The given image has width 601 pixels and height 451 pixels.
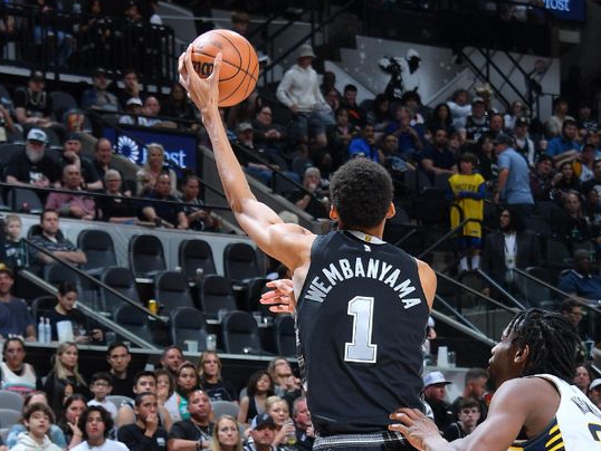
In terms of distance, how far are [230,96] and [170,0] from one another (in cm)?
1805

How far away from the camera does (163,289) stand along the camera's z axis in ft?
52.6

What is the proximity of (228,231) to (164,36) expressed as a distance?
4555mm

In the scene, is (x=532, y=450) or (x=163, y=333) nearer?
(x=532, y=450)

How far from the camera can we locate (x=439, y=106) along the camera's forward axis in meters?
23.2

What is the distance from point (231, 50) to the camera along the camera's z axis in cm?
647

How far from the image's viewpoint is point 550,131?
24.4 metres

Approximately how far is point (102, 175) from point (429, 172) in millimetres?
5192

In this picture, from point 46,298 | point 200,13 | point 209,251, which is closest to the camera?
point 46,298

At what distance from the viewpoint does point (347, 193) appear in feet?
18.1

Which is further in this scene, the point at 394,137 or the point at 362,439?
the point at 394,137

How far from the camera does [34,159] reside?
56.0ft

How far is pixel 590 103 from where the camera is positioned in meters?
27.0

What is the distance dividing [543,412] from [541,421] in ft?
0.10

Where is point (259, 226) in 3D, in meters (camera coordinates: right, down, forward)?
(-0.15, 0.00, 5.64)

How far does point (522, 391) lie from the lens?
4.84 meters

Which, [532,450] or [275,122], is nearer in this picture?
[532,450]

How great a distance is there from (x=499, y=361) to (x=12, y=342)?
27.8ft

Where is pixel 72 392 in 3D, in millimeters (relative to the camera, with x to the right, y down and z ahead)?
(-1916, 1401, 12777)

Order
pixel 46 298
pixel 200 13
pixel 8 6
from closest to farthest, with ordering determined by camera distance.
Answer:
1. pixel 46 298
2. pixel 8 6
3. pixel 200 13

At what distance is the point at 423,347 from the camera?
18.1 ft

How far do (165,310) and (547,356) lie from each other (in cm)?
1098

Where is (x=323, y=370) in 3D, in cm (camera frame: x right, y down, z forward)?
(8, 51, 534)
